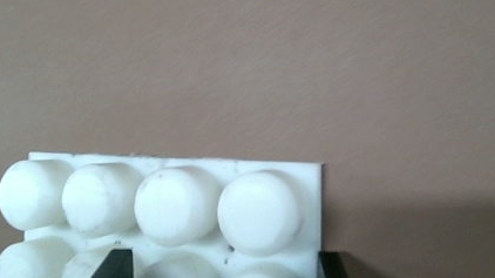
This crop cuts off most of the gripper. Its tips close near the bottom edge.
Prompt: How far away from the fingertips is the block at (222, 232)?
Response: Roughly 0.025 m

